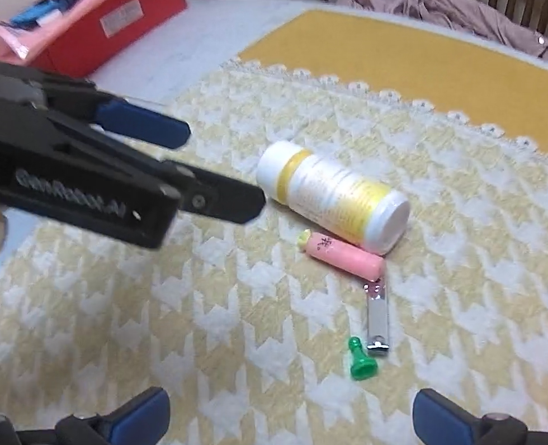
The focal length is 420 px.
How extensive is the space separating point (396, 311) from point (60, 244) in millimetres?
297

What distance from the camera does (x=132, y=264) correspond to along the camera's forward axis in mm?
320

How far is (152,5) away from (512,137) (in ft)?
1.977

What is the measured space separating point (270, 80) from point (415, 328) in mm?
323

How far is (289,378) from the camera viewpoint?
238mm

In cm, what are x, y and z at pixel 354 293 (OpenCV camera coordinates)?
(5.3, 4.6, 26.7)

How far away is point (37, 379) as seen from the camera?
26.6 centimetres

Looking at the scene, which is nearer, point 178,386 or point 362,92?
point 178,386

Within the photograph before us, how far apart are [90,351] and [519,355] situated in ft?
0.968

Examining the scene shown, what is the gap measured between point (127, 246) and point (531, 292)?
12.27 inches

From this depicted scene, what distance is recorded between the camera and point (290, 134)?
38.3cm

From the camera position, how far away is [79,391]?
0.255 meters

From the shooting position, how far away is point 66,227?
0.368 metres

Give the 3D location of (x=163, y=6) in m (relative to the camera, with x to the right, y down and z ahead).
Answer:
(-0.197, -0.393, 0.656)

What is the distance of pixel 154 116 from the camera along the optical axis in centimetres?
20.7

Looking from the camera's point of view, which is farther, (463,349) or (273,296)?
(273,296)

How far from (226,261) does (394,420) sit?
0.532 feet

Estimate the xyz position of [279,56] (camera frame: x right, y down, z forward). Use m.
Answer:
(0.005, -0.208, 0.490)

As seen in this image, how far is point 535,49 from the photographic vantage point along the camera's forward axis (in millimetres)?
678

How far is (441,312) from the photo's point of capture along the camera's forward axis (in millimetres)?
246

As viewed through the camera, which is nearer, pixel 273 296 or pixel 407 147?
pixel 273 296

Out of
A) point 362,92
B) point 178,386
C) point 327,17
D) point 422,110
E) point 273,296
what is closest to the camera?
point 178,386

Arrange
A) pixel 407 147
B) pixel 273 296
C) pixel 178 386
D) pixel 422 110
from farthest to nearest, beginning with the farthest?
pixel 422 110 > pixel 407 147 > pixel 273 296 > pixel 178 386
